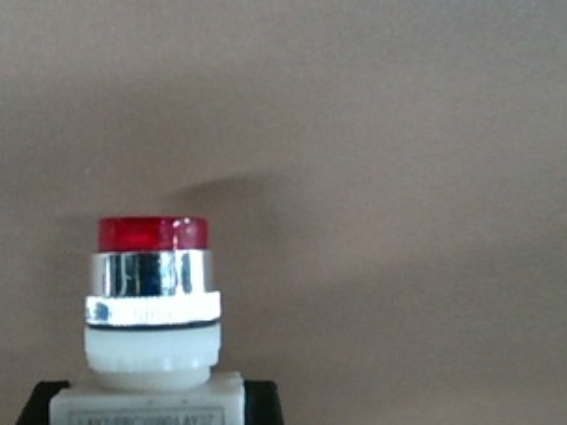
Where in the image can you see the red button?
(152, 291)
